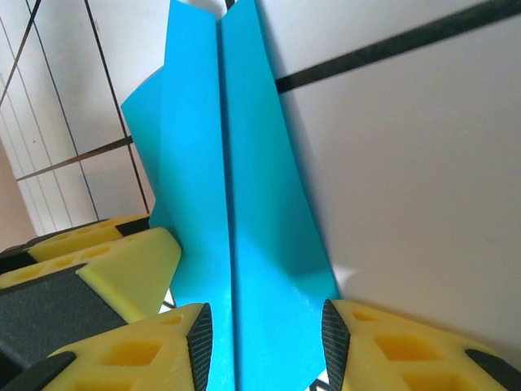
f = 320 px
Query: Check the distance from my fingertips to the teal paper near <285, 281>. Tell me briefly.
Result: Measured from the fingertips, the teal paper near <285, 281> is 0.015 meters away.
